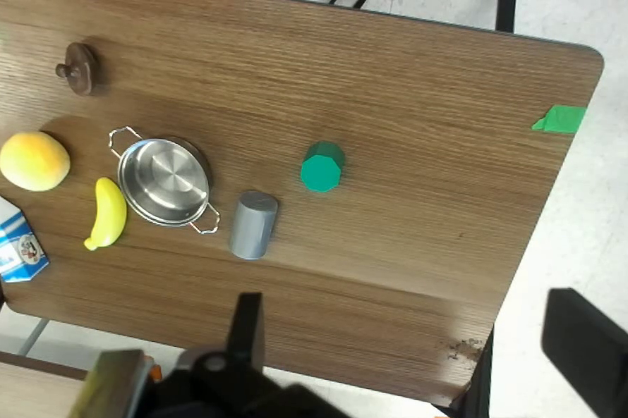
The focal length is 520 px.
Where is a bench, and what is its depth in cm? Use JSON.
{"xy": [3, 393], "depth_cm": 61.0}
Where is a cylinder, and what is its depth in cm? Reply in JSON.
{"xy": [252, 226], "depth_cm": 52.6}
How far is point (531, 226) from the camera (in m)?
0.531
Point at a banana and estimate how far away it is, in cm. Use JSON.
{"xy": [108, 213], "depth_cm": 58.0}
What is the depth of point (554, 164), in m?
0.494
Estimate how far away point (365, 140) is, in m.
0.512
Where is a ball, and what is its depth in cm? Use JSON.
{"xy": [34, 161], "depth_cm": 54.3}
